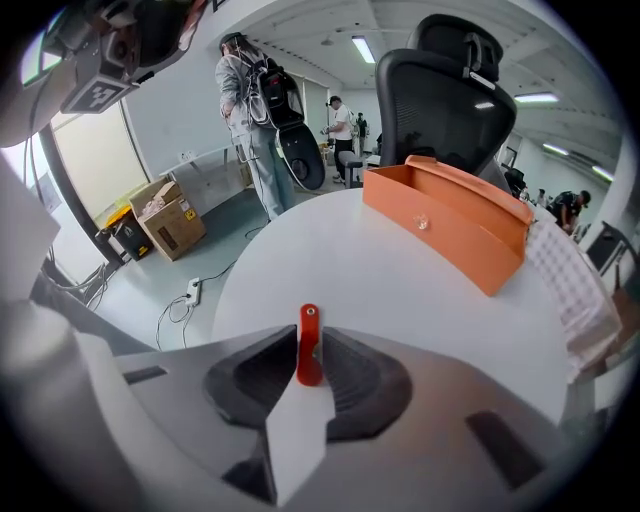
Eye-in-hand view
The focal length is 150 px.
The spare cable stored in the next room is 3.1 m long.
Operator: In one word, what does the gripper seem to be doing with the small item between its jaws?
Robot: Grasping
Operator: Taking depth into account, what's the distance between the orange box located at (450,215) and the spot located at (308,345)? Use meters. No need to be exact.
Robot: ~0.19 m
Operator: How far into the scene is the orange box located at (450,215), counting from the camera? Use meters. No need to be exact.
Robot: ~0.13 m
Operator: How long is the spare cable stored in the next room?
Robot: The spare cable is 3.1 m long.
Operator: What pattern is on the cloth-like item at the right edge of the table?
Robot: A pale checked pattern
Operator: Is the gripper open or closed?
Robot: The gripper is nearly closed, with its jaws around a small red object.
